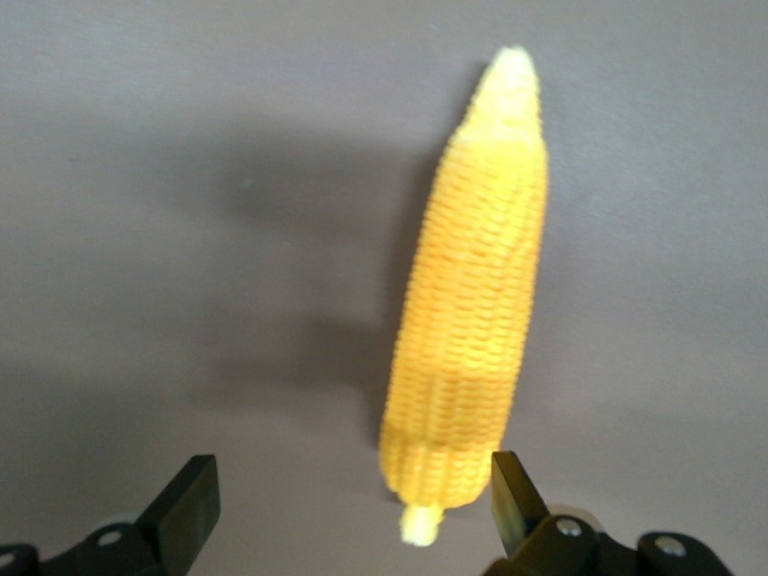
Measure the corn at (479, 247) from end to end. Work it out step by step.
Real size ≈ 20.2 cm
Opposite edges: (420, 545), (519, 48)
Apparent size = √((519 − 420)² + (545 − 48)²) = 507 px
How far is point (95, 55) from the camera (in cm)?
19.5
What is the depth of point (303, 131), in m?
0.195
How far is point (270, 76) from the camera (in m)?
0.191
